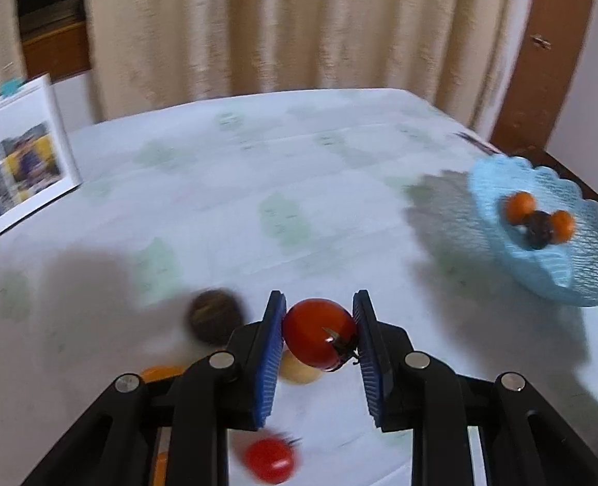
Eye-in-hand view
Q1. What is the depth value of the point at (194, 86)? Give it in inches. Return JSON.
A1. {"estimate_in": 21.2}

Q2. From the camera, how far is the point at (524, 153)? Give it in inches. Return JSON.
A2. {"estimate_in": 67.9}

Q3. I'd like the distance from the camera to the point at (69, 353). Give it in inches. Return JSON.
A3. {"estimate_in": 7.1}

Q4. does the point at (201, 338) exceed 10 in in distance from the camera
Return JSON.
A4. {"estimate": false}

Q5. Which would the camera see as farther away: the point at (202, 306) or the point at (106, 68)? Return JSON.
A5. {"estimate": "point at (106, 68)"}

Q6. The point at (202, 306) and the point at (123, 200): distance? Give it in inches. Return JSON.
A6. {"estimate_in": 7.0}

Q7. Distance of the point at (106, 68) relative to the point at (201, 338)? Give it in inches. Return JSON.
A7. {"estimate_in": 21.9}

